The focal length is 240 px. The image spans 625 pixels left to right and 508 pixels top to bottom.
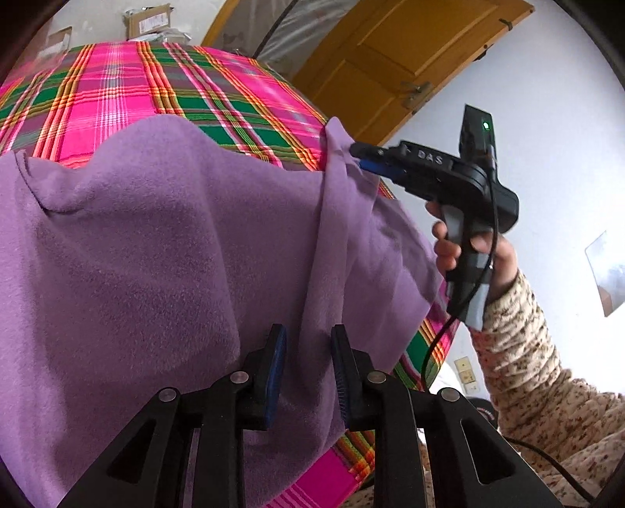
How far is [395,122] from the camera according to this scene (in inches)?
37.38

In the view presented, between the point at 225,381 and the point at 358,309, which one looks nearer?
the point at 225,381

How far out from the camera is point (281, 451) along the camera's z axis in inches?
3.59

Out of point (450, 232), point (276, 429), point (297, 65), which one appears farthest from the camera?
point (297, 65)

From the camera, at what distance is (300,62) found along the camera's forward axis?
52.32 inches

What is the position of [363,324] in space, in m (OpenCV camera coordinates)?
(0.039, 0.041, 0.172)

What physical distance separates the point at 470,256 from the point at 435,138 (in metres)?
1.168

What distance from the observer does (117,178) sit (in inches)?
2.63

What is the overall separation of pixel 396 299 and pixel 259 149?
0.645 ft

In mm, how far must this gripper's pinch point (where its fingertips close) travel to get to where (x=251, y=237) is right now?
64

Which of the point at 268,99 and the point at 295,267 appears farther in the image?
the point at 268,99

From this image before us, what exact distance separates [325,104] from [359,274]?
1.475m

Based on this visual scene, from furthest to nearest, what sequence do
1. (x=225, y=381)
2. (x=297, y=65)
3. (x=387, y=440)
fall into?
(x=297, y=65)
(x=225, y=381)
(x=387, y=440)

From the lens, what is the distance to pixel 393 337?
0.181 meters

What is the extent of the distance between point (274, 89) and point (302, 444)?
19.93 inches

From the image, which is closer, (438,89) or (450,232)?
(450,232)

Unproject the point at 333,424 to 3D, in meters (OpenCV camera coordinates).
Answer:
(0.013, 0.086, 0.112)

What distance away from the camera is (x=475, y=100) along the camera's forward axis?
765mm

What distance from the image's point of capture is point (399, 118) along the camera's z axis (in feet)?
3.050

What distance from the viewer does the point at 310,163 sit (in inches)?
10.21

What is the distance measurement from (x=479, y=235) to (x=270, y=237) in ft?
0.603

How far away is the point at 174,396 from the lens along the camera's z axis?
61 millimetres

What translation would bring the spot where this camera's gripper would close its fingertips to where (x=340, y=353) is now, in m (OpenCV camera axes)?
(0.012, 0.000, -0.035)

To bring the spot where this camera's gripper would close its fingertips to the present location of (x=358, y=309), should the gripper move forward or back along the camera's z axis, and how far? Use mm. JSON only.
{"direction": "forward", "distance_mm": 47}

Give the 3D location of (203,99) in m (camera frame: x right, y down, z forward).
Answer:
(-0.131, -0.206, 0.218)

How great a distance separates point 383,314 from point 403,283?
58 millimetres

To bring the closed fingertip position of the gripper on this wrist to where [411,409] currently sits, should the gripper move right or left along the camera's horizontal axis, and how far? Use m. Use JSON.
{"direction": "right", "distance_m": 0.030}
